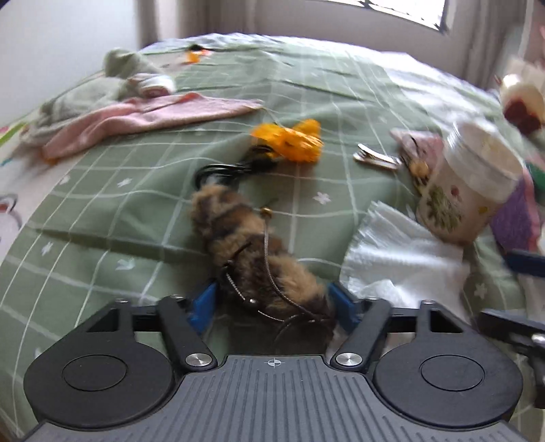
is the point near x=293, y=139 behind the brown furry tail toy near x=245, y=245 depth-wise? yes
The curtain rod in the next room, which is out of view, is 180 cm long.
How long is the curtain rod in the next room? The curtain rod is 180 cm long.
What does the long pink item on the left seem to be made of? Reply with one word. Fabric
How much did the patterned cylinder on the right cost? The photo doesn't show what the cylinder cost, so I can't tell.
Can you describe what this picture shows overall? A bed or similar soft surface is covered with a green cloth patterned with pale dotted lines, and various small items are scattered over it. A brown fuzzy item with a dark cord lies near the middle, with an orange item, a pink cloth, a white crumpled piece and a patterned cylinder around it. Dark gripper parts are visible along the bottom and right edges.
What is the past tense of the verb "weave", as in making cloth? Wove
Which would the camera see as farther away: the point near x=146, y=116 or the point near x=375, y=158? That would be the point near x=146, y=116.
